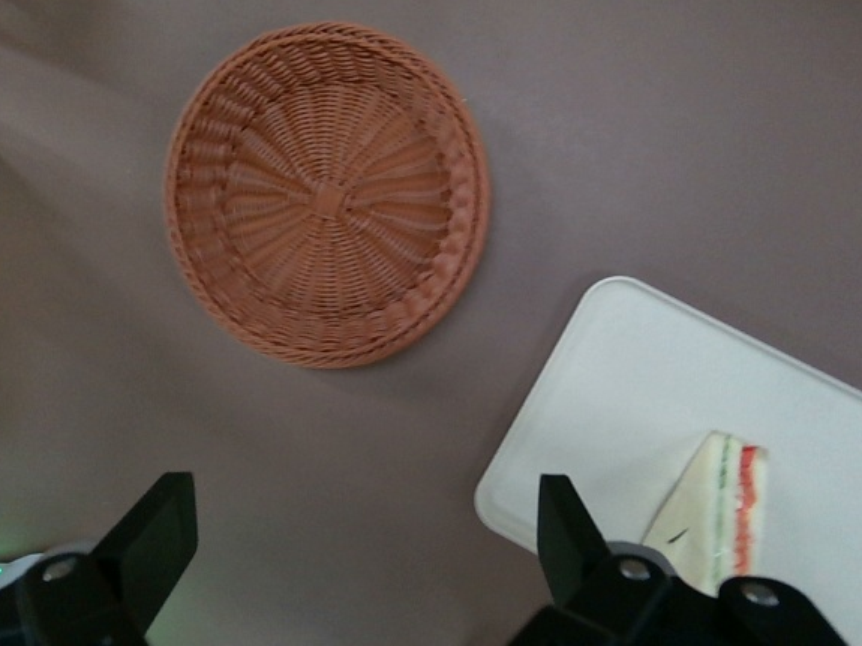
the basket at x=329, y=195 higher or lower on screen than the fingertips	higher
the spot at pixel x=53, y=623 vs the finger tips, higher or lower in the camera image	lower
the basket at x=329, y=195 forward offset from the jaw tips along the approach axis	0.390 metres
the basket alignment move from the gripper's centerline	0.064 metres to the left, 0.080 metres up
